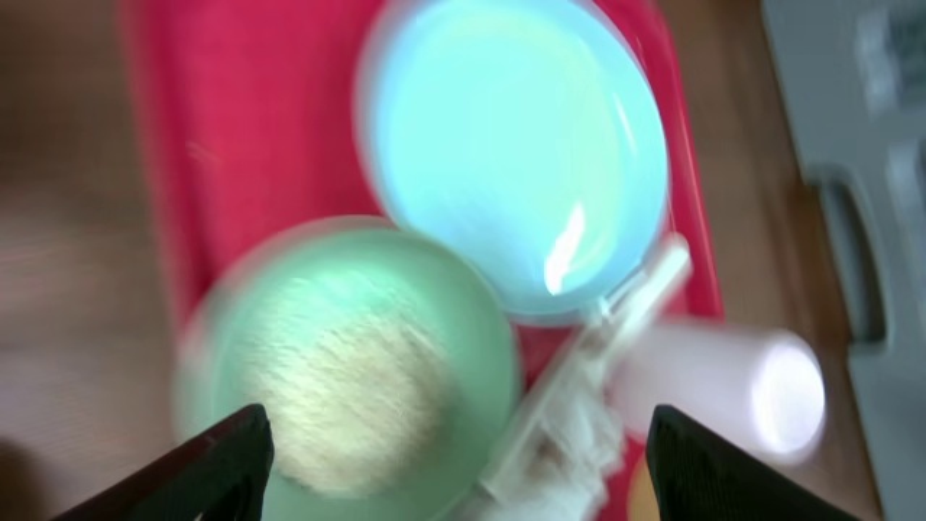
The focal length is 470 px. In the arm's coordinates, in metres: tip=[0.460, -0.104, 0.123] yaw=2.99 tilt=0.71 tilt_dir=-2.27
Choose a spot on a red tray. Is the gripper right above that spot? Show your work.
Red tray: pixel (242, 62)
Where the gripper would land: (345, 371)
Offset right in the picture ≈ -0.051 m
Offset up in the picture ≈ 0.135 m
Picture right, in the arm's axes = (cos(yaw), sin(yaw)) = (cos(2.99), sin(2.99)) = (-0.989, 0.151)
Picture up, in the arm's axes = (-sin(yaw), cos(yaw)) = (-0.151, -0.989)
Move = offset right · picture right + offset up · picture up = -0.051 · (-0.989, 0.151) + 0.135 · (-0.151, -0.989) = (0.030, -0.141) m
Goal = tip + move = (0.460, -0.104) + (0.030, -0.141) = (0.490, -0.245) m
Distance to move = √(0.030² + (-0.141)²) = 0.144 m
Lined up (within 0.02 m)? 0.144 ≥ 0.02, so no
